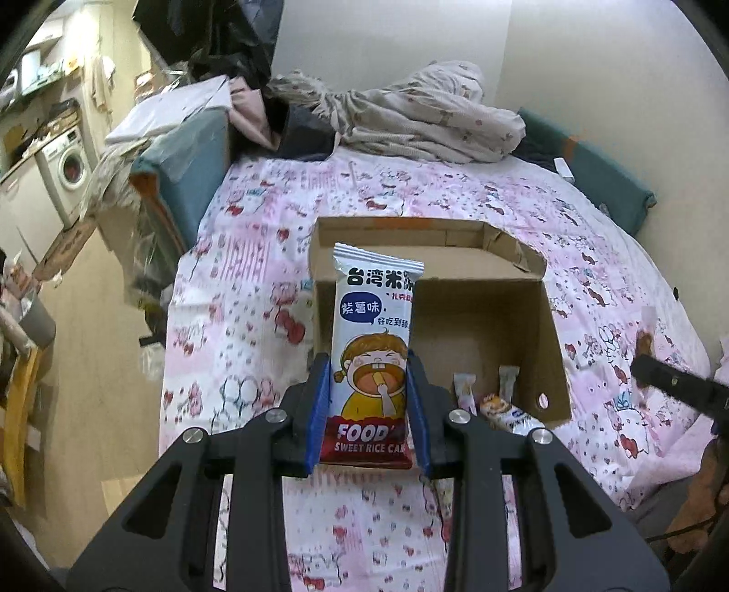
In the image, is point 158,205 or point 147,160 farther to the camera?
point 158,205

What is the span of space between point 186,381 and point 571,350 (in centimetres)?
61.6

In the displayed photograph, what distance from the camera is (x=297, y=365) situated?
1.185 ft

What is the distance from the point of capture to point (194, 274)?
439mm

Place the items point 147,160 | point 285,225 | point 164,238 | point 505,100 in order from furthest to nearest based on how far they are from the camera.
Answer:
point 505,100 > point 285,225 > point 164,238 > point 147,160

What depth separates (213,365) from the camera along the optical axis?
0.34 m

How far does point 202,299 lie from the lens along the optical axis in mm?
412

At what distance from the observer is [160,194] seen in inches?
13.91

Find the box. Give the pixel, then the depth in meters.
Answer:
(479,319), 0.386 meters

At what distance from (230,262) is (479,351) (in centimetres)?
44.0

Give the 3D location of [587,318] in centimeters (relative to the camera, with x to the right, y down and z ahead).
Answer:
(43.9, 5.2, 42.8)

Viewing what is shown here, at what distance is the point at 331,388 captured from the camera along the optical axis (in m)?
0.11

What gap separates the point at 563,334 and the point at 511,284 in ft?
0.73

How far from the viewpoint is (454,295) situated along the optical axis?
1.075 ft

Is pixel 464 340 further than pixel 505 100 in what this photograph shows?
No

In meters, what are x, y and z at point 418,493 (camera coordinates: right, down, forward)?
(0.060, 0.235, 0.262)

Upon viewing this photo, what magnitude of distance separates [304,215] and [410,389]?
0.54m

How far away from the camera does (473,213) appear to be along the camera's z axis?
649mm

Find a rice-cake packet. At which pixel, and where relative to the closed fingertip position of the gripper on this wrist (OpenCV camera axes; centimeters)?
(374, 346), offset (0.3, -1.2, -1.7)
